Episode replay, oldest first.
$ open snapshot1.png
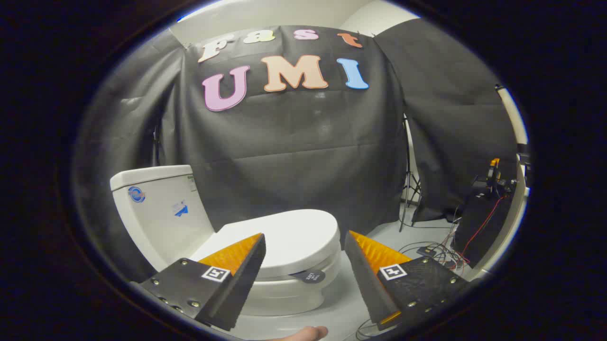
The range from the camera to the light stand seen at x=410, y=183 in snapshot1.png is one hundred seven centimetres.
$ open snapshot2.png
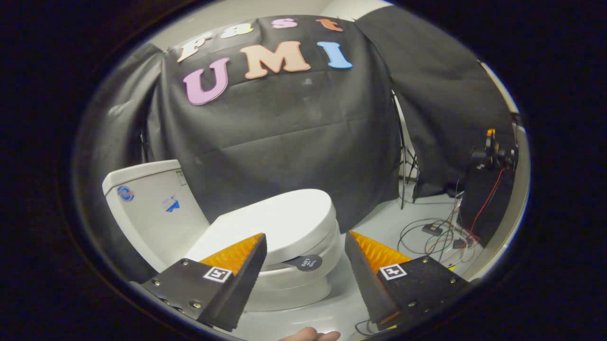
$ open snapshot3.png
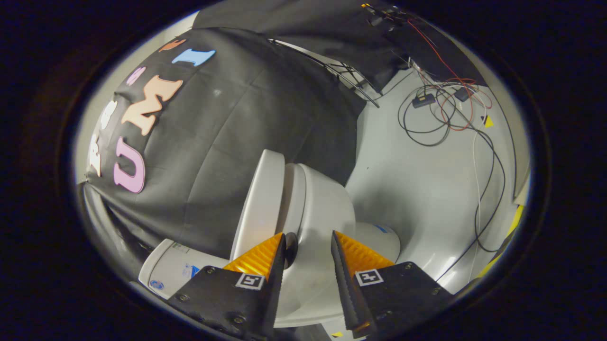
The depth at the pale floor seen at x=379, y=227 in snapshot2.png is eighty centimetres.
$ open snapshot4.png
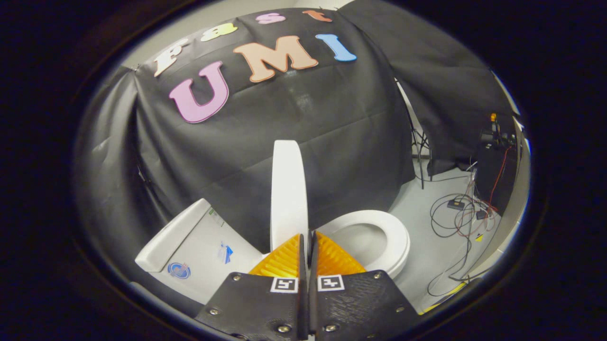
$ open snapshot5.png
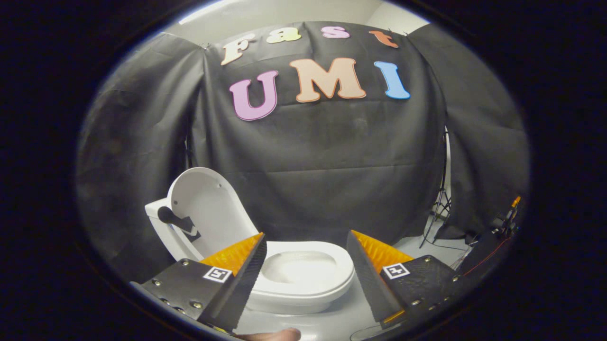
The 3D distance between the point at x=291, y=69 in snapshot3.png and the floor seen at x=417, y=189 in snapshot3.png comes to eighty-five centimetres.
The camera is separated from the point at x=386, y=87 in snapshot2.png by seventy-six centimetres.
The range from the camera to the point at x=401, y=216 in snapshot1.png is one hundred five centimetres.
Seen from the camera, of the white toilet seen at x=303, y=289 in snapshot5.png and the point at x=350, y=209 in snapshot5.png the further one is the point at x=350, y=209 in snapshot5.png.
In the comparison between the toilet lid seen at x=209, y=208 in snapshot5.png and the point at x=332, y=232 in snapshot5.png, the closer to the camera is the toilet lid seen at x=209, y=208 in snapshot5.png.
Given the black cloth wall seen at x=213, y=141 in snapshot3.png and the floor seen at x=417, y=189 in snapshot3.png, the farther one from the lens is the black cloth wall.
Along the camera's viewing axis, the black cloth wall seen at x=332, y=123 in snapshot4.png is sixty-nine centimetres out.
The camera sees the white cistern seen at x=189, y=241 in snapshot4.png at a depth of twenty-three centimetres.
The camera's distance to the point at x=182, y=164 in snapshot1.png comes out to seventy centimetres.
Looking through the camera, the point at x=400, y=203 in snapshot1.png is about one hundred three centimetres away.
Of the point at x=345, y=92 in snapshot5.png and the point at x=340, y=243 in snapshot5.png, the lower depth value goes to the point at x=345, y=92 in snapshot5.png.
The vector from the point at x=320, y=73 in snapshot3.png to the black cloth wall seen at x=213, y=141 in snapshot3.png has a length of seventy-four centimetres.
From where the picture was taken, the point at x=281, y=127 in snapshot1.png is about seventy-five centimetres away.
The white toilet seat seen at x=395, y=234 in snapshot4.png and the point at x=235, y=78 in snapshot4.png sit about ninety-one centimetres from each other.
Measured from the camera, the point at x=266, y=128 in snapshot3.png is sixty-three centimetres away.
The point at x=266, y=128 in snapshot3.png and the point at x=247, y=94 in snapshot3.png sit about twenty-two centimetres from each other.
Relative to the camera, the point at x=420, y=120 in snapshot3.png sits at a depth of forty-eight centimetres.
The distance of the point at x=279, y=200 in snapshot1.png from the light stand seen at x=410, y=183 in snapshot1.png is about one hundred three centimetres.
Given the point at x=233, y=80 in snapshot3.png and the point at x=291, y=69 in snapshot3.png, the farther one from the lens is the point at x=291, y=69 in snapshot3.png.
